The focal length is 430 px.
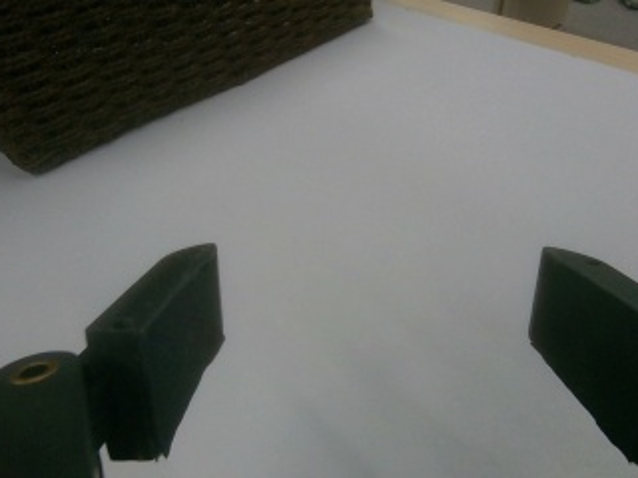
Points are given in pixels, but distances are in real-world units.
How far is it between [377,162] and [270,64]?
0.584 ft

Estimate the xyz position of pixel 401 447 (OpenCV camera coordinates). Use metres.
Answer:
(0.034, 0.086, 0.176)

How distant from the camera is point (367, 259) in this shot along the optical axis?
246 mm

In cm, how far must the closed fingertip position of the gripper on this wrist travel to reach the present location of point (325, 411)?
10.4

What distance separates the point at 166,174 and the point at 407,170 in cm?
17.2

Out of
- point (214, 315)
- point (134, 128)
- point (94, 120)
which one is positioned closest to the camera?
point (214, 315)

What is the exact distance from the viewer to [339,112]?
35.5 cm

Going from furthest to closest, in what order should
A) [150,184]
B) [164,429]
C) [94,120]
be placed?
[94,120], [150,184], [164,429]

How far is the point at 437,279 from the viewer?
0.232 m

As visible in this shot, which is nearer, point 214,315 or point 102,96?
point 214,315

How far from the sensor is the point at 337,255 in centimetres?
24.9

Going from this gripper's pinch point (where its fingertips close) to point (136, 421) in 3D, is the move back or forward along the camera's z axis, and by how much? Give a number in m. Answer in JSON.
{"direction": "back", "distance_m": 0.042}

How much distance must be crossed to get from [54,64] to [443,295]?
0.296 meters

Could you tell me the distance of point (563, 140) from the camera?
305 millimetres

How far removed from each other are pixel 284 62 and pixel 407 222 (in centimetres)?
24.5

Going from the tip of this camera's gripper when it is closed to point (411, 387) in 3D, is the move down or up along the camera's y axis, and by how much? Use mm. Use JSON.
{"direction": "down", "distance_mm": 60}

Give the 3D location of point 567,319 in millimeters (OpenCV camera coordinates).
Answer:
(50, 16, 85)

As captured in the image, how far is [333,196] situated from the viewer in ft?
0.937

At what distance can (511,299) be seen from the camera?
218mm

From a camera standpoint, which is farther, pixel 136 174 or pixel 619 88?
pixel 619 88

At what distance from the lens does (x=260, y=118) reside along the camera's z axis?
1.177ft

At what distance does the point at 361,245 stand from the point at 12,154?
0.258 m

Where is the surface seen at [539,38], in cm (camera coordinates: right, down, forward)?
(23.8, -21.6, 45.6)

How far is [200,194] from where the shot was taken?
0.979 feet

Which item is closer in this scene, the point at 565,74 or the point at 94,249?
the point at 94,249

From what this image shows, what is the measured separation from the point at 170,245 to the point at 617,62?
443mm

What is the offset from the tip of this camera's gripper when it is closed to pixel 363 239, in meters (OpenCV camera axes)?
(0.013, -0.006, 0.145)
